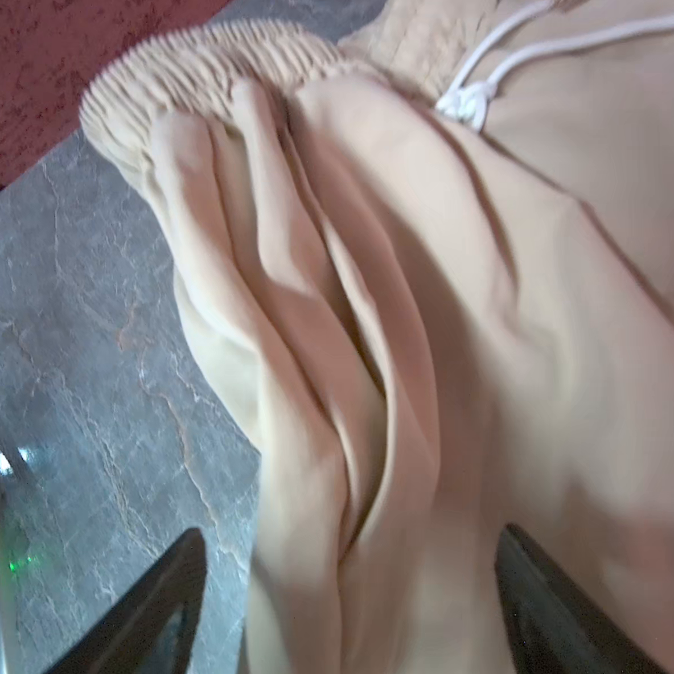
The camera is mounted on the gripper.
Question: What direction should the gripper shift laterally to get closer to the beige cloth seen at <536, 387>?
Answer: Right

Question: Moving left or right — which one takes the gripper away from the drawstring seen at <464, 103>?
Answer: Left

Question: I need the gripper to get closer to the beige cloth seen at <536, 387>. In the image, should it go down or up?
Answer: Up

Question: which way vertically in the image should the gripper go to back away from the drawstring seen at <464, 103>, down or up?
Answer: Down

